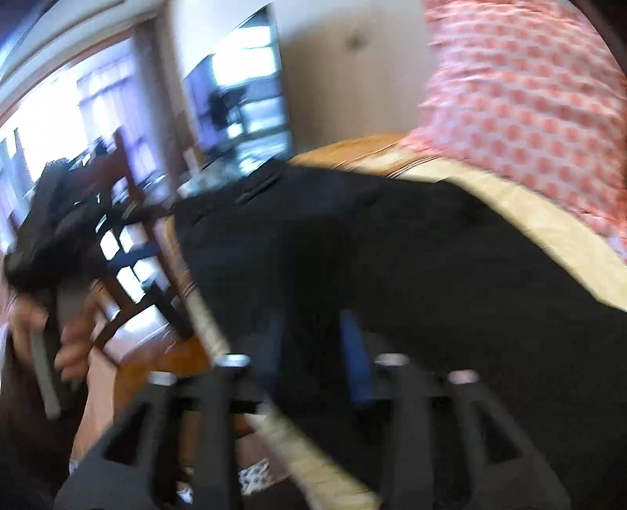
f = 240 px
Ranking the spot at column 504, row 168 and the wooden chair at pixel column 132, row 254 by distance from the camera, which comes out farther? spot at column 504, row 168
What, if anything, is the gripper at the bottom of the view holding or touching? It does not appear to be holding anything.
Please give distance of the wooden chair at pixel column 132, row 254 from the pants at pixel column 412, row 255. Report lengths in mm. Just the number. 286
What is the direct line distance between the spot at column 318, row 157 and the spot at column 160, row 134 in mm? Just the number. 3082
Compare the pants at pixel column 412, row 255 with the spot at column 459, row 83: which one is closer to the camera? pants at pixel column 412, row 255
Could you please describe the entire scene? A black garment or cloth lies across a bed with a yellowish cover, and a pink pillow with a reddish dotted pattern rests behind it. At the left, a hand grips a dark handheld device in front of a wooden chair. A dark, reflective screen and bright windows are visible in the background.
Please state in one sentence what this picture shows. The picture shows a dark garment or cloth spread on a bed, viewed past the jaws of a gripper, with a hand holding a device at the left.
